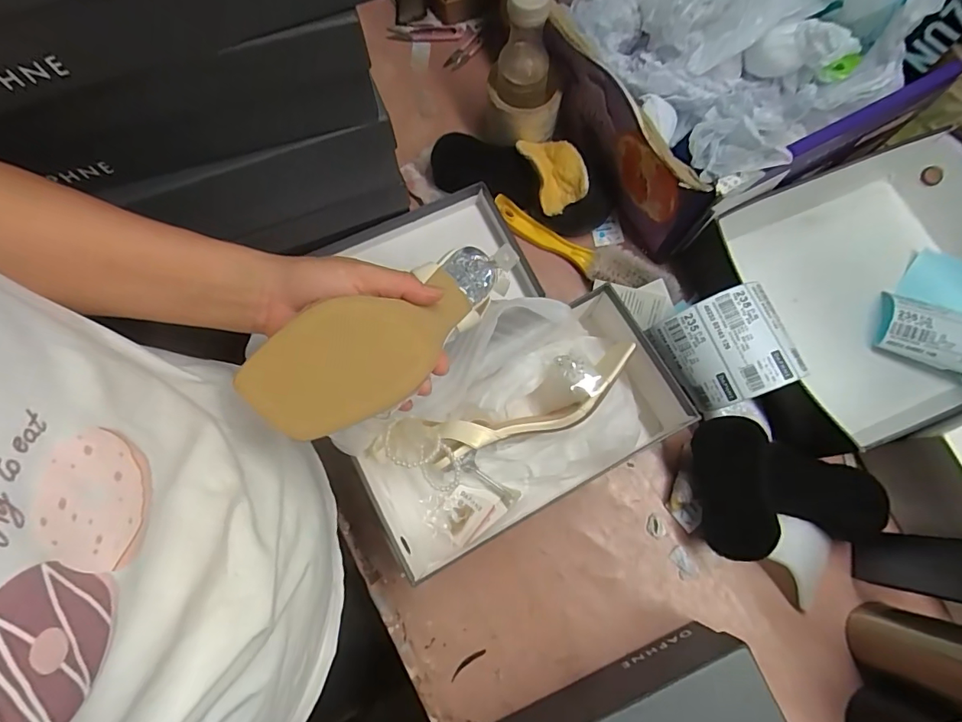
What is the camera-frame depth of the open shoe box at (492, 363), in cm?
48.3
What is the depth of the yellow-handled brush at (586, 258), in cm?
57.8
